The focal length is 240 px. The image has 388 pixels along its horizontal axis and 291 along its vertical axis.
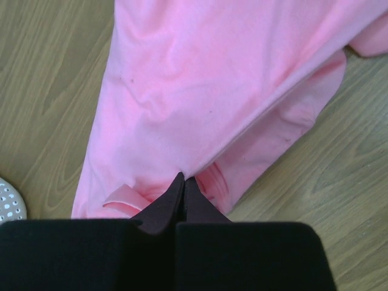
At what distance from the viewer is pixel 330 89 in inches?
6.95

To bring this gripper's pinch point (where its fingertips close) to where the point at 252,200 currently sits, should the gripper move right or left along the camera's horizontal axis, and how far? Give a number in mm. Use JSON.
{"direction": "right", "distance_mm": 60}

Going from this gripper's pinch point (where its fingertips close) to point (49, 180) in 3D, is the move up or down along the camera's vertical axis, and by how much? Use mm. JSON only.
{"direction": "down", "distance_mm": 27}

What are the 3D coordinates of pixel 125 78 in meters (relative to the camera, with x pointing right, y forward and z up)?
(-0.060, 0.199, 0.059)

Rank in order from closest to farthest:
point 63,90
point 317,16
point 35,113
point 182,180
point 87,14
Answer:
1. point 182,180
2. point 317,16
3. point 87,14
4. point 63,90
5. point 35,113

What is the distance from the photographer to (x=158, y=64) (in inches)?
7.51

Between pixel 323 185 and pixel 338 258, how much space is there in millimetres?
68

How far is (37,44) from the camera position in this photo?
0.29 meters

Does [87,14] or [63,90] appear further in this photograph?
[63,90]

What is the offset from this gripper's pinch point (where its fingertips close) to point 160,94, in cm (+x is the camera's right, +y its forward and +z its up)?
(-2.2, 3.8, 5.9)

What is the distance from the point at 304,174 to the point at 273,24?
12.3 centimetres

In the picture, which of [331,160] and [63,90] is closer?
[331,160]

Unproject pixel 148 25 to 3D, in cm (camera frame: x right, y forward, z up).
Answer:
(-3.9, 19.1, 10.0)

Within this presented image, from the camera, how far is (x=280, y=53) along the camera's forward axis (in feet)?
0.52

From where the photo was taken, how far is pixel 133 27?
194mm

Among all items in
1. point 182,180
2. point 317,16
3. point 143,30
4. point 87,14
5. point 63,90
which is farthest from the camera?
point 63,90

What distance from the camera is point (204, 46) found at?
0.18 metres

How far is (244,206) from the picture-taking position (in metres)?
0.23

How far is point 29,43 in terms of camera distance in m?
0.29

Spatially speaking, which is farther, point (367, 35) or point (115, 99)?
point (115, 99)

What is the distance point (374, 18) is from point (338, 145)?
0.297ft

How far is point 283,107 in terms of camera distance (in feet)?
0.57

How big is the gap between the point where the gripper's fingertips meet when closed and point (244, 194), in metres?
0.10

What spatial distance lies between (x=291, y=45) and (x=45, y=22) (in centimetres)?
28.1

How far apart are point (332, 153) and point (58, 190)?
329 mm

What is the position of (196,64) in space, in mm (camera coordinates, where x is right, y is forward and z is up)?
(1, 179, 63)

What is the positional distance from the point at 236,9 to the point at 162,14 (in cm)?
5.9
